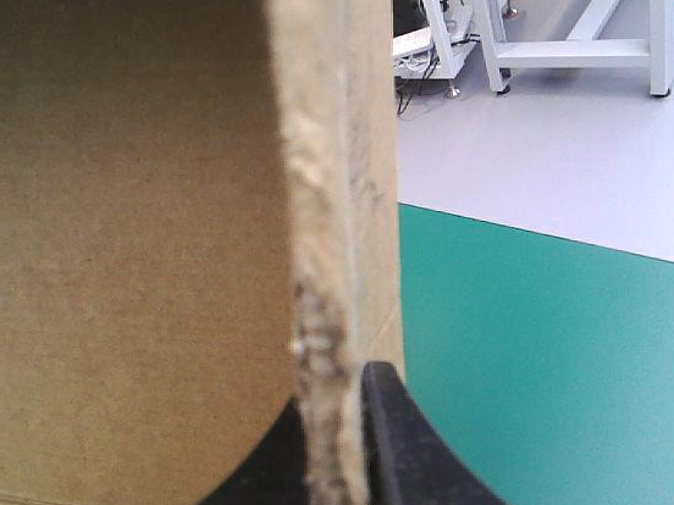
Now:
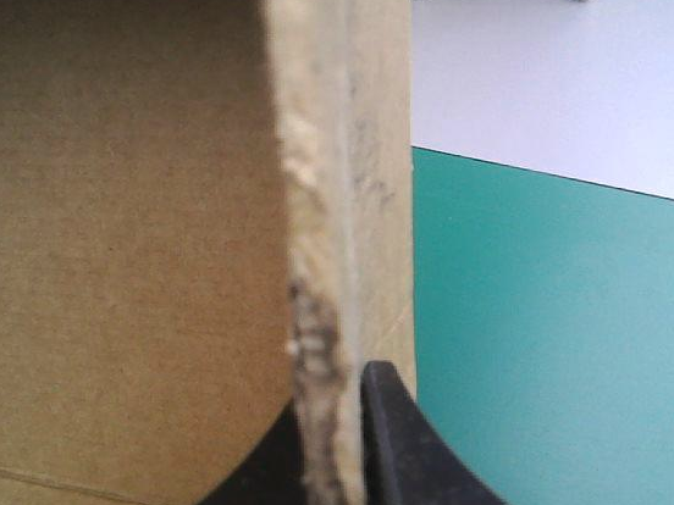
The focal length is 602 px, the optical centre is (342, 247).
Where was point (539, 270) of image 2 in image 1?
[605, 329]
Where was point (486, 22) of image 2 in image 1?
[564, 118]
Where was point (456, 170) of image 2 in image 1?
[532, 243]
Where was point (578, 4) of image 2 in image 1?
[654, 102]
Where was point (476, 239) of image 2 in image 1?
[549, 302]
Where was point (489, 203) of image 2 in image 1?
[561, 272]
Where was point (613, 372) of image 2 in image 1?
[670, 417]
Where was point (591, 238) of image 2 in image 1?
[652, 304]
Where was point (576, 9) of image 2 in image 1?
[652, 107]
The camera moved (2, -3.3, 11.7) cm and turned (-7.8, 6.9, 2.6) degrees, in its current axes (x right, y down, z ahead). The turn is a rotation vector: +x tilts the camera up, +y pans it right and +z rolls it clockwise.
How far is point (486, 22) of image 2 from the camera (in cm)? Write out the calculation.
Match in image 1: (564, 118)
Lens distortion: small
Corrected for the turn = (564, 118) rotated by (7.8, -6.9, -2.6) degrees = (484, 27)
Disparity in y = 27 − 22 = 5 px, too small to triangulate
Depth by eye ≈ 165.5 cm
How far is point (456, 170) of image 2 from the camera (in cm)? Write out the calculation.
Match in image 1: (532, 243)
Lens distortion: small
Corrected for the turn = (532, 243) rotated by (7.8, -6.9, -2.6) degrees = (454, 155)
Disparity in y = 155 − 170 = -15 px
Pixels from centre = 155 − 247 = -92 px
Depth = (focal length × move down − pixels from centre × move ahead) ÷ disparity = (602 × (-3.3) − (-92) × 11.7) ÷ (-15) = (-1986.6 − (-1076.4)) ÷ (-15) = -910.2 ÷ (-15) = 60.7 cm
